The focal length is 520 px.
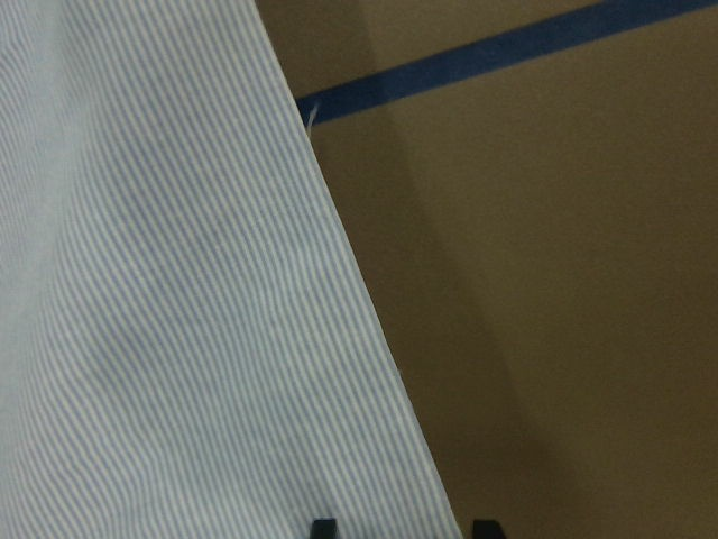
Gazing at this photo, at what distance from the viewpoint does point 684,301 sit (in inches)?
6.06

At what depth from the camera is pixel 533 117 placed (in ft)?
0.514

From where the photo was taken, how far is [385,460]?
6.18 inches

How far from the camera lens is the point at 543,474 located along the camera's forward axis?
0.168m

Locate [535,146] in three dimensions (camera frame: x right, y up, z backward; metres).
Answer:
(0.053, 0.037, -0.157)

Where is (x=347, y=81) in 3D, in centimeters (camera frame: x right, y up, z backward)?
(-0.4, 5.9, -16.5)

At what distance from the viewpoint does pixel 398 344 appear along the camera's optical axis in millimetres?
172

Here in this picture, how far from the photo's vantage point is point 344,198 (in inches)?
6.66

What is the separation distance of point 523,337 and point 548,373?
1.4 cm

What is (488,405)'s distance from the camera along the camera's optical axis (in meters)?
0.169

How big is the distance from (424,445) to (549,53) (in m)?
0.123

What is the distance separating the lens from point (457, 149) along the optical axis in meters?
0.161

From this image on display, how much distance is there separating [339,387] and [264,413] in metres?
0.028

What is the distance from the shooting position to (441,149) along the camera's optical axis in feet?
0.532

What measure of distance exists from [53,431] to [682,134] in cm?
22.2

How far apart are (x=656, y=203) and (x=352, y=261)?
0.092 m

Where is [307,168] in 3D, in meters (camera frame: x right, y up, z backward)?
(-0.017, 0.031, -0.165)

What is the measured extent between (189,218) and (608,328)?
0.136 metres
